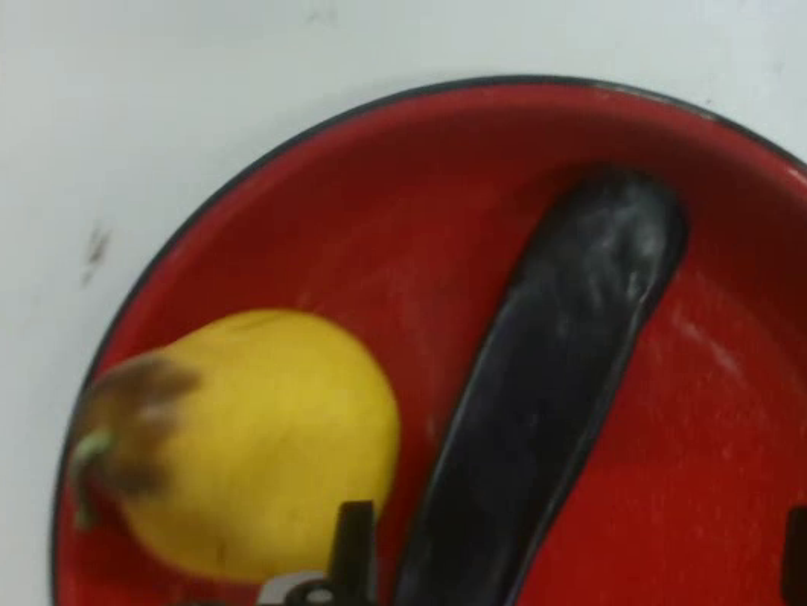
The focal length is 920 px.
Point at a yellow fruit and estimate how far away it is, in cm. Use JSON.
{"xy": [229, 440], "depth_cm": 21.6}
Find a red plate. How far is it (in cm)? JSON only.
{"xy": [387, 221], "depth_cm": 27.7}
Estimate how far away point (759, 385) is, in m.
0.259
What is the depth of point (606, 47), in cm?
28.3
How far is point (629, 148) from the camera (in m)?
0.255
